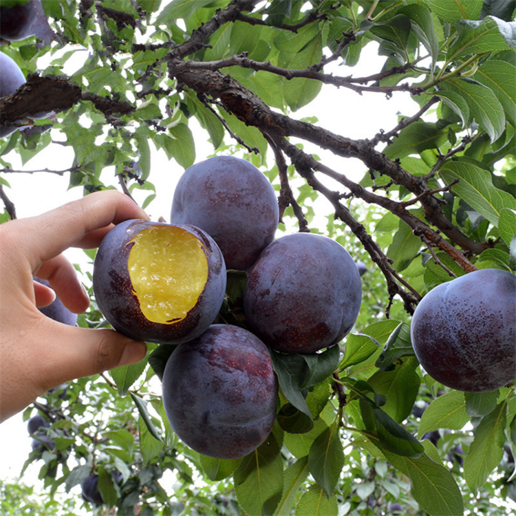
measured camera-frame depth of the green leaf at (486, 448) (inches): 20.0
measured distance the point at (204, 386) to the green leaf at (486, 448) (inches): 9.3
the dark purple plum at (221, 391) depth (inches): 14.6
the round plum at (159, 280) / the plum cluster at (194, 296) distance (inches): 0.8
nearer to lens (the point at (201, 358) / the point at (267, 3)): point at (201, 358)
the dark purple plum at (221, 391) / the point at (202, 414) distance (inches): 0.6
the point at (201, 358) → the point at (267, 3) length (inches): 11.4
